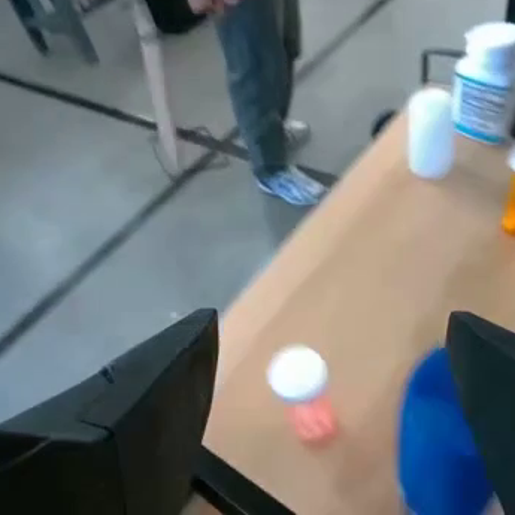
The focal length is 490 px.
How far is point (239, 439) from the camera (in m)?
0.27
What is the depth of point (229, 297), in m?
1.63
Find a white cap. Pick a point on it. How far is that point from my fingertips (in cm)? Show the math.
Where the fingertips would meet: pixel (343, 334), depth ≈ 11.0 cm
White cap: pixel (297, 373), depth ≈ 22.2 cm
Forward = object depth - fingertip depth = 22.2 - 11.0 = 11.2 cm
Right of the fingertips ≈ -1.1 cm
Down from the fingertips ≈ 3.8 cm
Straight-line distance = √(forward² + right² + down²) = √(11.2² + (-1.1)² + 3.8²) = 11.9 cm
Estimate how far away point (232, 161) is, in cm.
215.2
